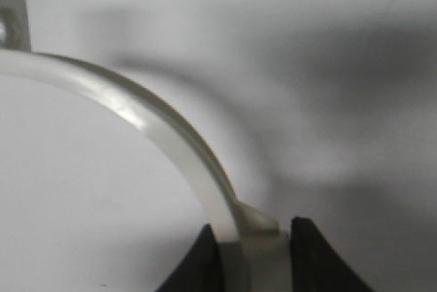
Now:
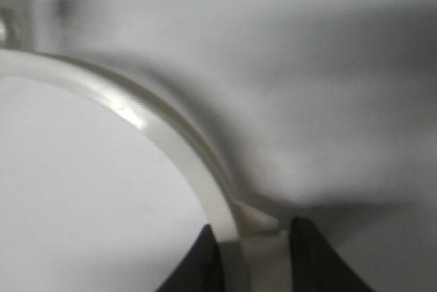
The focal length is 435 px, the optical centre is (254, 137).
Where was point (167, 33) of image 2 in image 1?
[91, 40]
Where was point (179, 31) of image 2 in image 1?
[101, 40]
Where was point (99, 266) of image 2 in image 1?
[23, 235]
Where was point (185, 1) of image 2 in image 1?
[108, 15]
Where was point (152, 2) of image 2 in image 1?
[80, 13]
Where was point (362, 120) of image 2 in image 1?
[247, 122]
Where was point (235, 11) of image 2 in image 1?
[149, 27]
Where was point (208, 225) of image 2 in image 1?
on the gripper
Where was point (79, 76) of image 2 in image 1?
moved
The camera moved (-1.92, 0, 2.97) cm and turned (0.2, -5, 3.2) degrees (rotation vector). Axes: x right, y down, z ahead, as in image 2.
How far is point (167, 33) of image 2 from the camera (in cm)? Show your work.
Same point in image 1: (91, 40)
Lens distortion: small
Corrected for the turn = (91, 40) rotated by (-0.2, 5, -3.2) degrees = (128, 52)
Shift in x = 128 - 167 = -39 px
Pixels from centre = 128 - 254 = -126 px
Depth = (focal length · move right - pixels from centre · move ahead) / shift = (435 · (-1.92) - (-126) · 2.97) / (-39) = (-835.2 - (-374.22)) / (-39) = -460.98 / (-39) = 11.8 cm
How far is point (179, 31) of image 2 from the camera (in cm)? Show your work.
Same point in image 1: (101, 40)
Lens distortion: small
Corrected for the turn = (101, 40) rotated by (-0.2, 5, -3.2) degrees = (138, 52)
Shift in x = 138 - 179 = -41 px
Pixels from centre = 138 - 254 = -116 px
Depth = (focal length · move right - pixels from centre · move ahead) / shift = (435 · (-1.92) - (-116) · 2.97) / (-41) = (-835.2 - (-344.52)) / (-41) = -490.68 / (-41) = 12.0 cm
